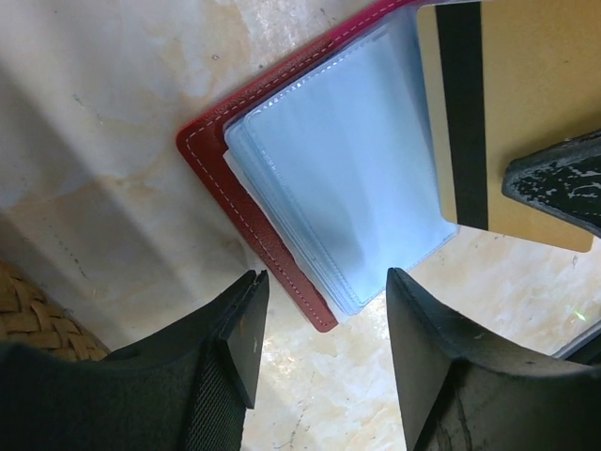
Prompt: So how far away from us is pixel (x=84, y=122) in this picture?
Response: Approximately 115 mm

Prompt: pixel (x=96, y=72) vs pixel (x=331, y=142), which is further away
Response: Pixel (x=331, y=142)

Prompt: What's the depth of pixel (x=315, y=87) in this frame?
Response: Approximately 123 mm

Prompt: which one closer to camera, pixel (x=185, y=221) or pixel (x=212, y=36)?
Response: Pixel (x=212, y=36)

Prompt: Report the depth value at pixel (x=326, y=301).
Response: Approximately 166 mm

